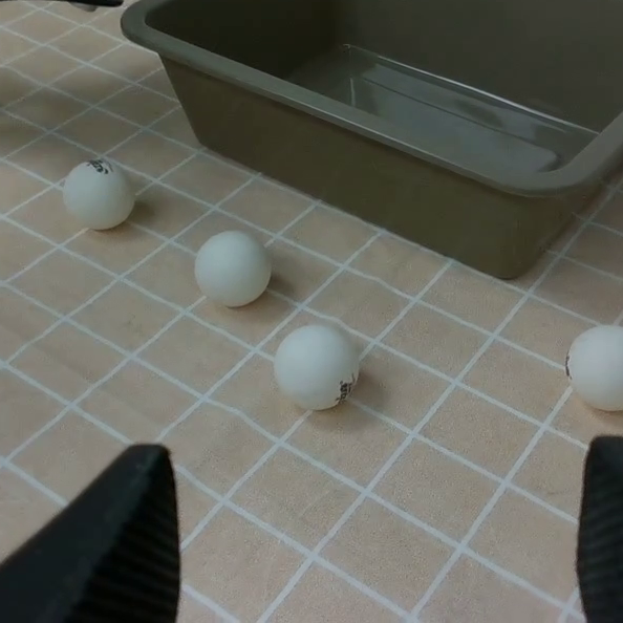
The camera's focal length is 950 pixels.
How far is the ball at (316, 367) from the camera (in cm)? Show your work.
Actual span: about 3.9 cm
Endpoints: (316, 325), (316, 410)
Span in the image = 410 - 325 = 85 px
Depth = focal length * actual span / span in the image = 950 * 3.9 / 85 = 43.6 cm
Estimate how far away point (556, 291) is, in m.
0.515
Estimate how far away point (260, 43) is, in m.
0.657
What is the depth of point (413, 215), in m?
0.523
